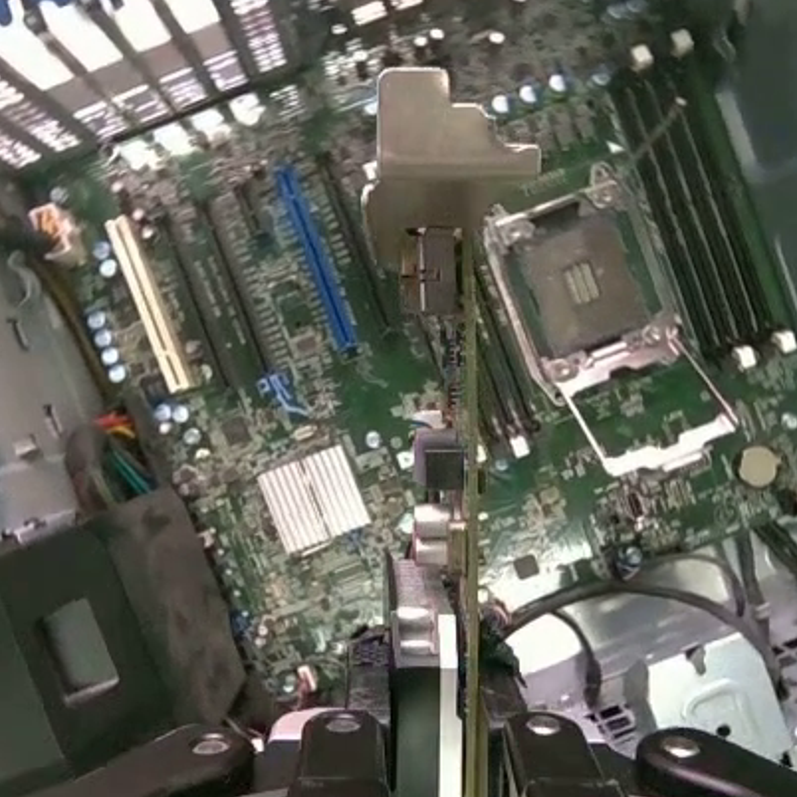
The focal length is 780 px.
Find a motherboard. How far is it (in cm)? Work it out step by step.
Location: (651, 409)
Edges: (137, 431), (749, 199)
Size in the image = sqrt((749 - 137)^2 + (431 - 199)^2) = 654 px
Real size: about 31.3 cm
Distance from the camera = focal length * real size / size in the image = 780 * 31.3 / 654 = 37.3 cm
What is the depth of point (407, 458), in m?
0.380
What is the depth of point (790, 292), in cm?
37.3
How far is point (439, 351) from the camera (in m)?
0.380
